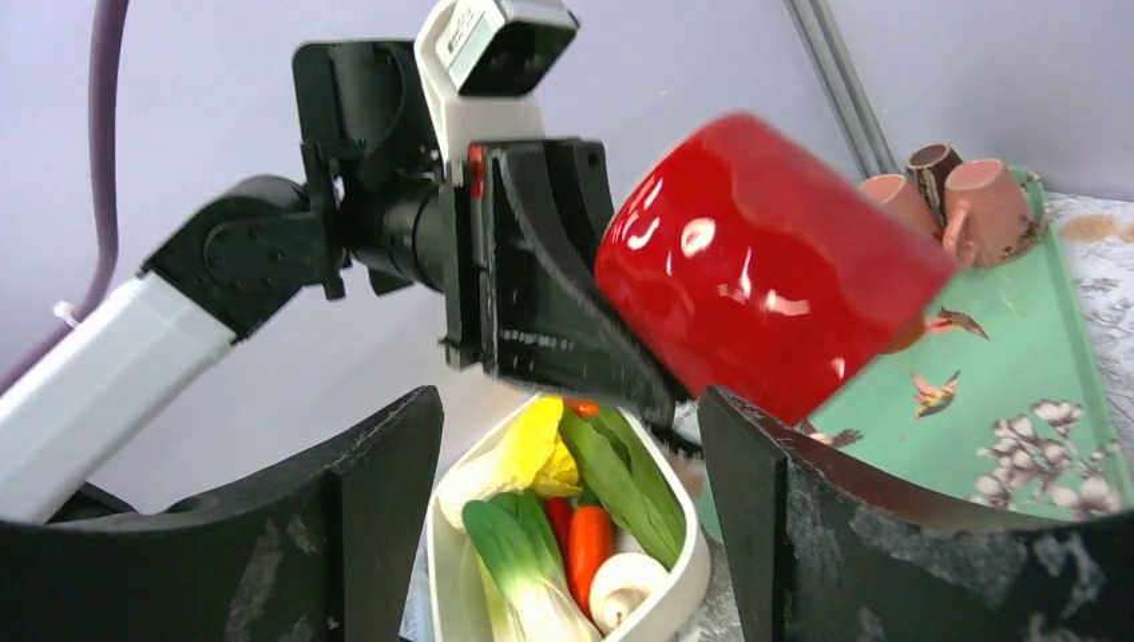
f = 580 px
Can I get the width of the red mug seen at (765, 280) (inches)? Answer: Around 3.4 in, I'd say.
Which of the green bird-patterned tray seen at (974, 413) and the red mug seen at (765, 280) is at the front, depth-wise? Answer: I'd say the red mug.
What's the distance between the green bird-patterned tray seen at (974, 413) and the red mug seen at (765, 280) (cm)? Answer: Around 41.0 cm.
